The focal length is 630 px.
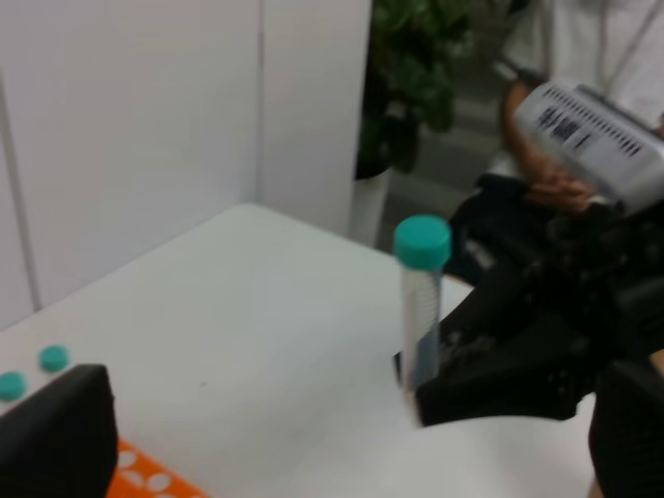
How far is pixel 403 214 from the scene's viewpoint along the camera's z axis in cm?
238.7

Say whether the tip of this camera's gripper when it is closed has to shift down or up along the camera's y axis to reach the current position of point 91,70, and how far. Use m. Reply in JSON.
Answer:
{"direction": "up", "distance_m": 0.216}

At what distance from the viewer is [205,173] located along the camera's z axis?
866mm

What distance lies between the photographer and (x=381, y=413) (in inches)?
24.30

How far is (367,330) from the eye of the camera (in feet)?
2.386

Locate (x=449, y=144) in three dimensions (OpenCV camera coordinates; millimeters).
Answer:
(508, -495, 2896)

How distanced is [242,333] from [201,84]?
32.1 cm

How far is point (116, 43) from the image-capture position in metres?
0.660

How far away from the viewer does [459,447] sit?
0.589 m

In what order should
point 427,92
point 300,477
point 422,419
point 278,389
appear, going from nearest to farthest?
point 422,419 → point 300,477 → point 278,389 → point 427,92

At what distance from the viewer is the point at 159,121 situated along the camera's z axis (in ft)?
2.471

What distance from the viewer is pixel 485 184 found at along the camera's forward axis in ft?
4.702

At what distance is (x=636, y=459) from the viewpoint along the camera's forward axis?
109 mm

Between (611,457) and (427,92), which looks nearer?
(611,457)

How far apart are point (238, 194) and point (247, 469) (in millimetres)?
495

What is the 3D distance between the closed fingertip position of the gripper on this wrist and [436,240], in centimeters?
11.8

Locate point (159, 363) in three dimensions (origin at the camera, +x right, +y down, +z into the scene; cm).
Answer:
(-18.6, 11.5, 65.2)

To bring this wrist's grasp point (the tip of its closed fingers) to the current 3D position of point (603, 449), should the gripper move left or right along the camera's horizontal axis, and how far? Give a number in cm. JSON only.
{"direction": "right", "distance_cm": 4.7}

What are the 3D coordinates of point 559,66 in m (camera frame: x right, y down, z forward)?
(0.492, -0.414, 1.417)

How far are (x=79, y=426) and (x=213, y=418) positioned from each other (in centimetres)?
50.6

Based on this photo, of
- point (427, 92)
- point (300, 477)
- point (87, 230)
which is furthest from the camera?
point (427, 92)

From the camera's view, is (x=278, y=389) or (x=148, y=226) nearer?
(x=278, y=389)

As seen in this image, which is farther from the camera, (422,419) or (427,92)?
(427,92)

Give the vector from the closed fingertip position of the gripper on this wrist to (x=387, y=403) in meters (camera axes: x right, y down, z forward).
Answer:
(0.045, 0.120, 0.505)

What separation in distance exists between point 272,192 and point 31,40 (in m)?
0.498

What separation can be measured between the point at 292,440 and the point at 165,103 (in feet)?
1.386

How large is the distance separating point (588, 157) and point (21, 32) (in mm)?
514
